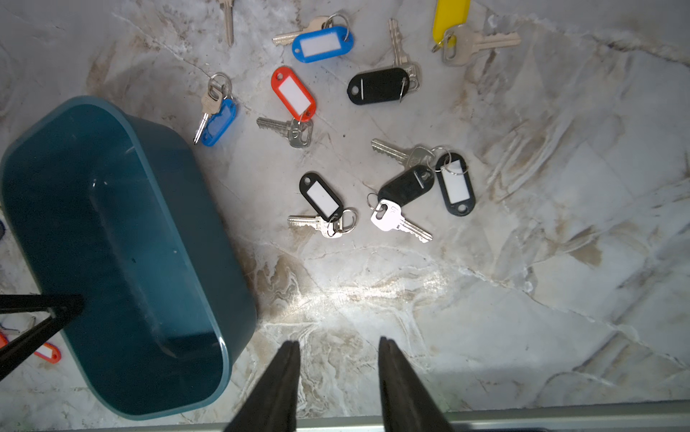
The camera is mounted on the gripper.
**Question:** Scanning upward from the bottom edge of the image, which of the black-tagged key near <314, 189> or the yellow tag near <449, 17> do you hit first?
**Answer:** the black-tagged key

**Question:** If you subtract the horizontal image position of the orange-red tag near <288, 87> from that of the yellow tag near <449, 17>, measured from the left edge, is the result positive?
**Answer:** yes

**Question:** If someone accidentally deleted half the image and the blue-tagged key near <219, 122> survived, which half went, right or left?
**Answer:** right

